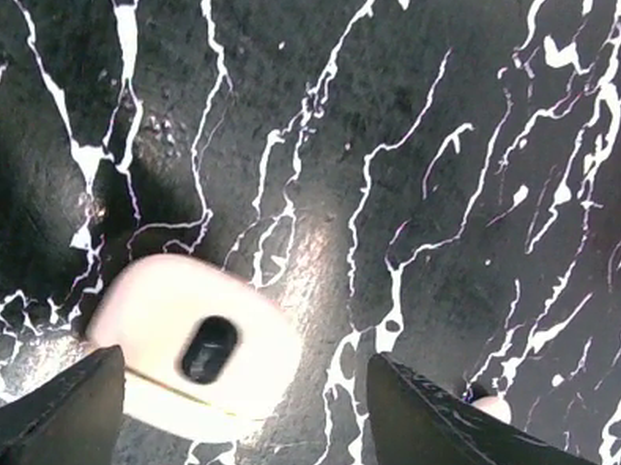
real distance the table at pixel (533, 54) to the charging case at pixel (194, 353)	14.9 cm
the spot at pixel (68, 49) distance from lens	14.4 cm
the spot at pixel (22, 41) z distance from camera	13.8 cm
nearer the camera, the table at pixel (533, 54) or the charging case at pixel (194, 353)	the charging case
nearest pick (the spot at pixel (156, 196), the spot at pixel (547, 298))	the spot at pixel (156, 196)
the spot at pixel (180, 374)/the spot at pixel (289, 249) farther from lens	the spot at pixel (289, 249)
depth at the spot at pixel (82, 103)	14.8 cm
